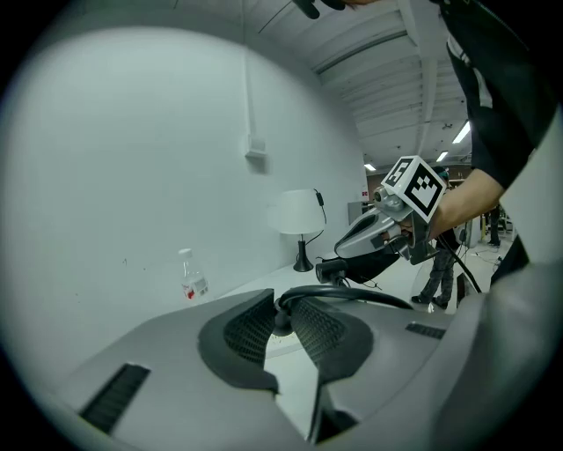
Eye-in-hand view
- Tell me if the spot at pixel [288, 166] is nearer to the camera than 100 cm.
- Yes
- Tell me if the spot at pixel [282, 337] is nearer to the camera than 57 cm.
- Yes
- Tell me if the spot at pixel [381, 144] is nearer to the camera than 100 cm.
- No
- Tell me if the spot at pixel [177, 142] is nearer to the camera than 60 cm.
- Yes
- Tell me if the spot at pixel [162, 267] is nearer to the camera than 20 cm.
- No
